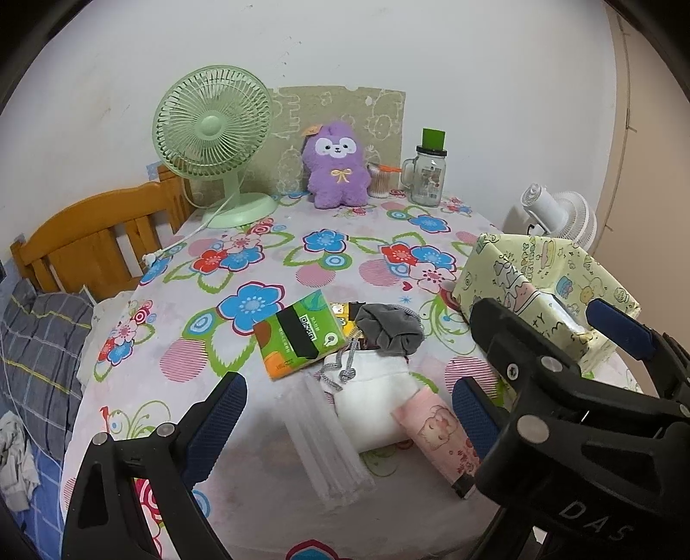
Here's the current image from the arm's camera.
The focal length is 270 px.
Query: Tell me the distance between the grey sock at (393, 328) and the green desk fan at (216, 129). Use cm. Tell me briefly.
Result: Straight line: 40.1 cm.
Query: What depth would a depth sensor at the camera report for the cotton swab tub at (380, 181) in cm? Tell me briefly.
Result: 58.4 cm or so.
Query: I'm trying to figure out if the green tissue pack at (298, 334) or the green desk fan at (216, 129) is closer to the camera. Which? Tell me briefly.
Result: Going with the green tissue pack.
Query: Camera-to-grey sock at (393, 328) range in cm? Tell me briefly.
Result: 21.6 cm from the camera.
